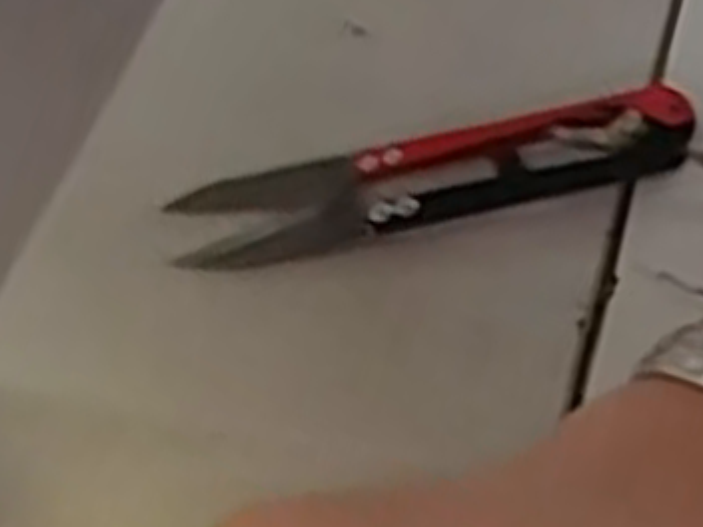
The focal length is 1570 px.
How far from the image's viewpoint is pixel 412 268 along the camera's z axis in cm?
31.5

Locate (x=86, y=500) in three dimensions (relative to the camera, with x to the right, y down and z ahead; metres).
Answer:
(-0.050, 0.044, 0.293)

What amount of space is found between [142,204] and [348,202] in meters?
0.042

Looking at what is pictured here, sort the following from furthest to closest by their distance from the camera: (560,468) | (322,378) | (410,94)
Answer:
(410,94) > (322,378) > (560,468)

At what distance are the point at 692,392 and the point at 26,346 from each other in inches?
5.51

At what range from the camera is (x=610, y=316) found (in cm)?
31.2

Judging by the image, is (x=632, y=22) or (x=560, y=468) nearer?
(x=560, y=468)

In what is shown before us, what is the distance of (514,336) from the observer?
0.309 m

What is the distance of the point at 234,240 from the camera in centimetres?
32.1

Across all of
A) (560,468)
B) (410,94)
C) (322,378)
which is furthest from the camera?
(410,94)

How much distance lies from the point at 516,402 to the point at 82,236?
0.308ft

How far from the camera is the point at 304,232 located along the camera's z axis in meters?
0.320

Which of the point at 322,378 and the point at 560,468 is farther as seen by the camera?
the point at 322,378

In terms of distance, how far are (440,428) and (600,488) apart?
77 millimetres

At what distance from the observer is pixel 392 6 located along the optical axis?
1.162 feet

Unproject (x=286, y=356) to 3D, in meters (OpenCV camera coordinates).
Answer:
(-0.013, 0.018, 0.307)

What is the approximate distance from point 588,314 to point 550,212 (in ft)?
0.076

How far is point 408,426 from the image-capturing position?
0.299 metres

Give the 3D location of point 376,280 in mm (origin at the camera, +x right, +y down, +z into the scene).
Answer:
(5, 3, 314)

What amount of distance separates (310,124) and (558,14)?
0.201 feet

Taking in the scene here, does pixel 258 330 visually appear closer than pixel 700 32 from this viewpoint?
Yes

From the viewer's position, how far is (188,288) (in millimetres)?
316

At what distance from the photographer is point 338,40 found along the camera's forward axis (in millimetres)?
349
